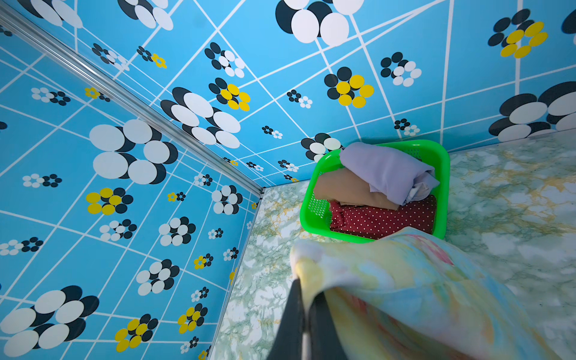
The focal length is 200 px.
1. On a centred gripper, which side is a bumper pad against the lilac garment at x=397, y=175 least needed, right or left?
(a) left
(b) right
a
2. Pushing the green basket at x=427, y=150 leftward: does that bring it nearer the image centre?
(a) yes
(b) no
a
